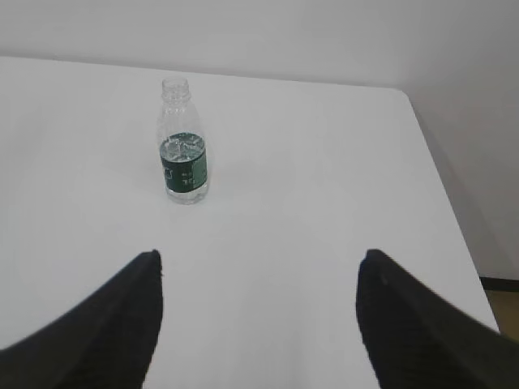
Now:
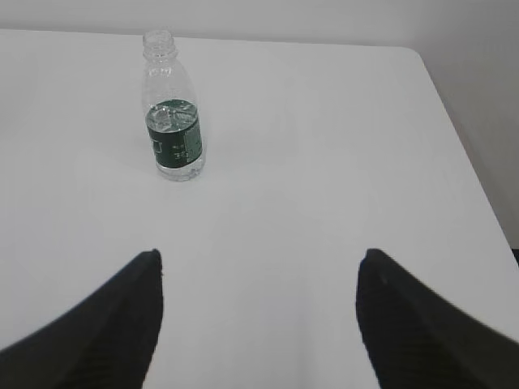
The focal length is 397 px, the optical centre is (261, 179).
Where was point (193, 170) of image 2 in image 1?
[198, 195]
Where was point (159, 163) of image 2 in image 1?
[169, 188]
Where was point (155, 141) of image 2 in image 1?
[166, 169]
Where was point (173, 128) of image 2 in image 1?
[182, 158]
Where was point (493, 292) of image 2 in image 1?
hidden
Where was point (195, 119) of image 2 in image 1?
[203, 151]
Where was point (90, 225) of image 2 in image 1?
[106, 240]
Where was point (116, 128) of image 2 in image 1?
[131, 154]
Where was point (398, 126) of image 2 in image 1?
[384, 162]
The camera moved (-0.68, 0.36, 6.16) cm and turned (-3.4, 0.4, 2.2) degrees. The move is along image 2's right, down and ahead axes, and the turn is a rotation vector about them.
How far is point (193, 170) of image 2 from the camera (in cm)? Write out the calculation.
Match in image 1: (198, 195)
Lens distortion: small
Corrected for the turn = (198, 195) rotated by (3.4, -0.4, -2.2) degrees = (195, 174)
Parallax in y = 174 - 170 = 4 px, too small to triangulate
Depth by eye ≈ 46.8 cm
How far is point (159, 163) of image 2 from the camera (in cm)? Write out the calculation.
Match in image 1: (169, 188)
Lens distortion: small
Corrected for the turn = (169, 188) rotated by (3.4, -0.4, -2.2) degrees = (166, 168)
Parallax in x = 166 - 159 = 7 px, too small to triangulate
Depth by eye ≈ 45.6 cm
